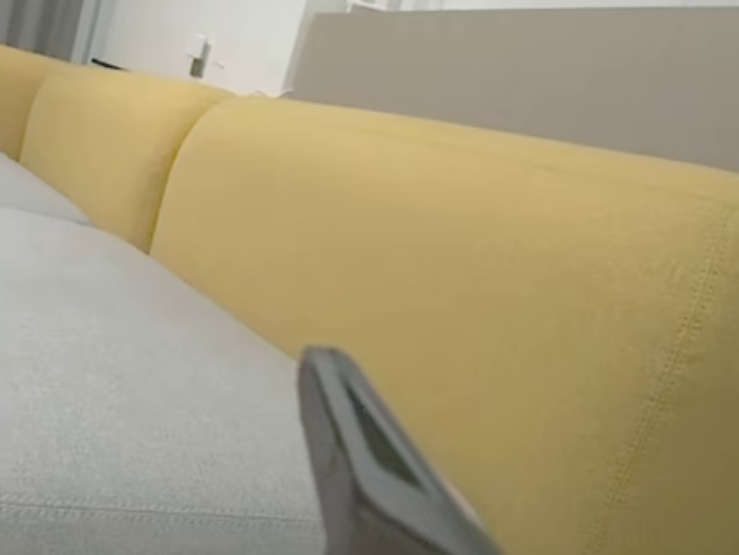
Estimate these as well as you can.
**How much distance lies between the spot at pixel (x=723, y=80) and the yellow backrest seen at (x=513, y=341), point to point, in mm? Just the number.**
489

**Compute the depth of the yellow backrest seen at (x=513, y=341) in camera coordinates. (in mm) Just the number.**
902

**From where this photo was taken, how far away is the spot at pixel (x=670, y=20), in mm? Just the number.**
1247

